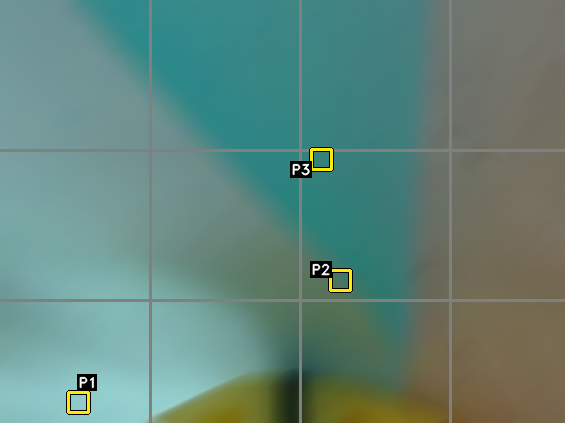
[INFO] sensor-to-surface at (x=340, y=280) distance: 8 cm
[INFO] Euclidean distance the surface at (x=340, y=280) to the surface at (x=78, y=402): 6 cm
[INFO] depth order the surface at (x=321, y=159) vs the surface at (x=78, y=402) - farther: The surface at (x=78, y=402)
